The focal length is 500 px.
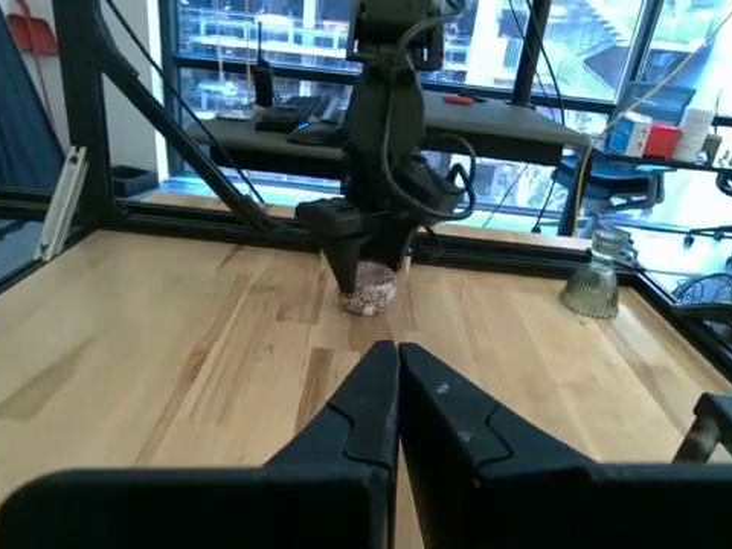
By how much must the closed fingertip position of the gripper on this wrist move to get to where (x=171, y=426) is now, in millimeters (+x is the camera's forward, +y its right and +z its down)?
(240, -148, 90)

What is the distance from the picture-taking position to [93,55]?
559 mm

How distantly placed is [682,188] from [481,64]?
1.688m

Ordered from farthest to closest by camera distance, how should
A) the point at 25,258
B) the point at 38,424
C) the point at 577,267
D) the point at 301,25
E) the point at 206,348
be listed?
the point at 301,25, the point at 577,267, the point at 25,258, the point at 206,348, the point at 38,424

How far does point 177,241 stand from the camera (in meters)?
0.647

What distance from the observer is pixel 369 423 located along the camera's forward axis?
0.222 feet

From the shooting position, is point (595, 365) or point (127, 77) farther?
point (127, 77)

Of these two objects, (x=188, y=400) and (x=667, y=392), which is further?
(x=667, y=392)

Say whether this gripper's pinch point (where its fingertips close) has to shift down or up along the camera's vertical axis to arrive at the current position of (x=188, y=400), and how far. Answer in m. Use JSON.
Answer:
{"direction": "down", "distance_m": 0.078}

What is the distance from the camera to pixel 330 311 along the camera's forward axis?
52.5 cm

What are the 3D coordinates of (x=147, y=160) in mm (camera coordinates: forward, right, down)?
(3430, -1541, -799)

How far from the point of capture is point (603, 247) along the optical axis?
600 millimetres

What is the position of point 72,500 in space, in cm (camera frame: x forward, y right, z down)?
(3.4, -2.1, 1.6)

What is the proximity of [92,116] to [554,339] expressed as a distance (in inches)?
23.47

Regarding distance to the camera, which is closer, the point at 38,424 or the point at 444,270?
the point at 38,424

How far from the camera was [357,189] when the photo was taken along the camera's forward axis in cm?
44.6

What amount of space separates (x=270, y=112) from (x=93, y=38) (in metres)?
0.550

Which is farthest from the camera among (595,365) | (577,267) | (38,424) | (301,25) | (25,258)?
(301,25)

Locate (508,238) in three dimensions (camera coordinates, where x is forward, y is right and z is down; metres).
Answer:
(0.772, 0.221, -0.056)

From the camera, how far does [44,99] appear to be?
279.4 centimetres

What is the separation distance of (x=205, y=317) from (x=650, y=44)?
3.852m

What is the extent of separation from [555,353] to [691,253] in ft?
11.819

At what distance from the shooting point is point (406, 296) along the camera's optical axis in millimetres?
575

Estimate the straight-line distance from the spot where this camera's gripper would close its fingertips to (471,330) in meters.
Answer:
0.427

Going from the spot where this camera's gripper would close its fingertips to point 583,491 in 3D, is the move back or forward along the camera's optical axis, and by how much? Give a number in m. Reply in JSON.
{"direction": "back", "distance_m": 0.073}

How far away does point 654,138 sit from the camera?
2165 mm

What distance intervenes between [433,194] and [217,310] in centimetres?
24.6
